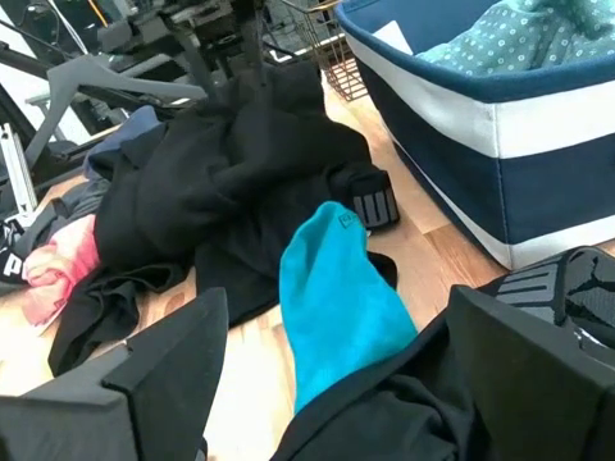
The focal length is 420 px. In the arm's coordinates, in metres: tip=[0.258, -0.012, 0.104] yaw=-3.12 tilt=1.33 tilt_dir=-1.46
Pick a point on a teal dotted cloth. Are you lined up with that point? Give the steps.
Teal dotted cloth: at (532, 33)
Where the gripper would land, going straight down: (403, 437)
Gap right in the picture ≈ 0.128 m
Gap up in the picture ≈ 0.192 m
Picture right, in the arm's axes = (cos(yaw), sin(yaw)) = (cos(-3.12), sin(-3.12)) = (-1.000, -0.022)
Picture up, in the arm's axes = (-sin(yaw), cos(yaw)) = (0.022, -1.000)
Move = gap right · picture right + gap up · picture up = 0.128 · (-1.000, -0.022) + 0.192 · (0.022, -1.000) = (-0.124, -0.195) m
Goal = tip + move = (0.258, -0.012) + (-0.124, -0.195) = (0.134, -0.207) m
Distance to move = √((-0.124)² + (-0.195)²) = 0.231 m
Lined up (within 0.02 m)? 0.231 ≥ 0.02, so no
